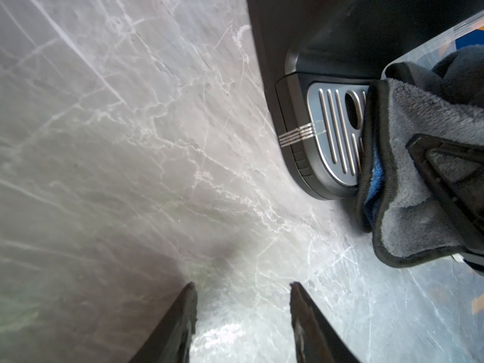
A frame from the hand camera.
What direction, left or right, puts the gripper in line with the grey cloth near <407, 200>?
right

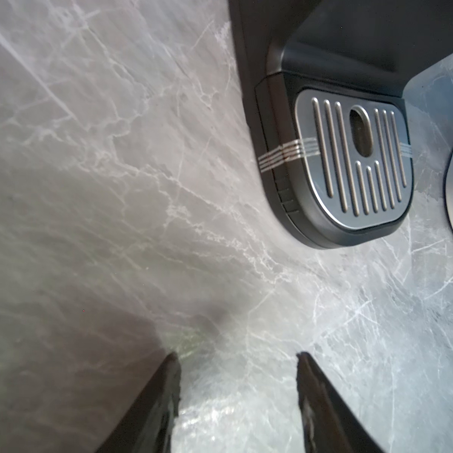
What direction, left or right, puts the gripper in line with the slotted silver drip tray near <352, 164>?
right

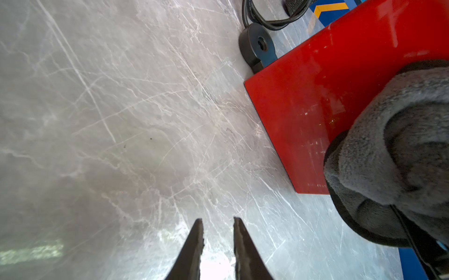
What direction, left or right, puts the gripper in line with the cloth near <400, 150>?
right

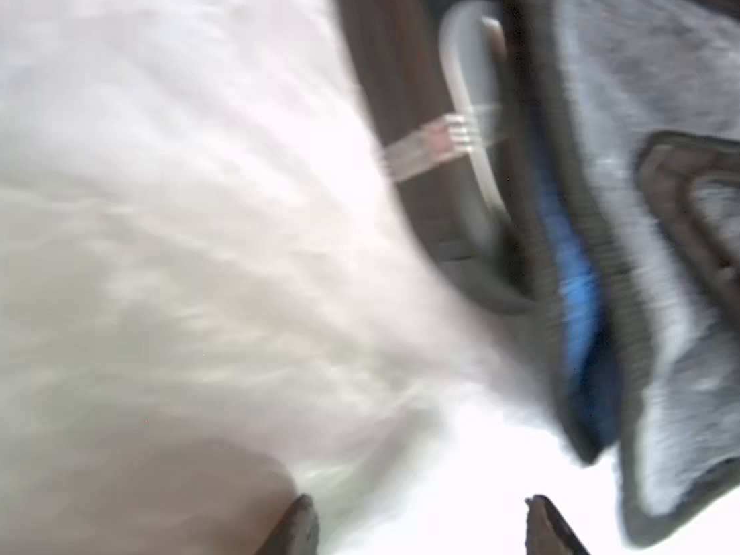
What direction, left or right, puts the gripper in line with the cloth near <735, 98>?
right

